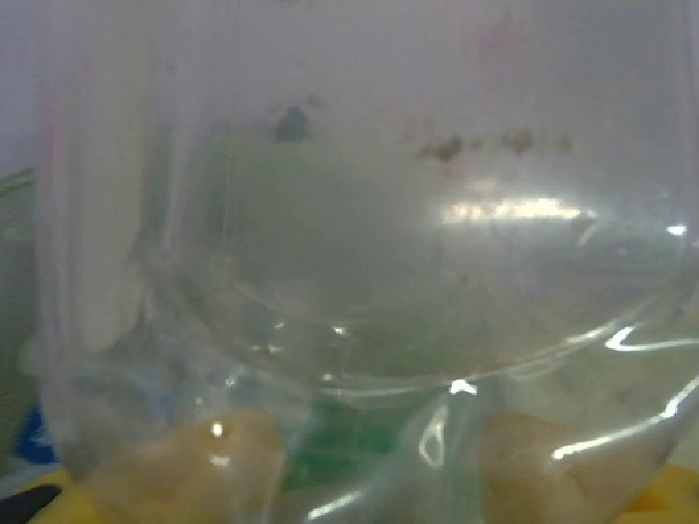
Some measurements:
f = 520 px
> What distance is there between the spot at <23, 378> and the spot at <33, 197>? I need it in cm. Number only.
10.3
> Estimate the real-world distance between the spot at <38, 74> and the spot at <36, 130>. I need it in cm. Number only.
4.4
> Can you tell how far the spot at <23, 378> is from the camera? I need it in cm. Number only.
29.1
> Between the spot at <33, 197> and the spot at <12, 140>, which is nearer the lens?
spot at <33, 197>
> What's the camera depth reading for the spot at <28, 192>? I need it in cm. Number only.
25.0
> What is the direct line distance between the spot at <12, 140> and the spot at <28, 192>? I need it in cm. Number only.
14.8
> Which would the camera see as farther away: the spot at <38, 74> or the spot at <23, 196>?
spot at <38, 74>
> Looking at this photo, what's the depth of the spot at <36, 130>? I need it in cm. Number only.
36.1
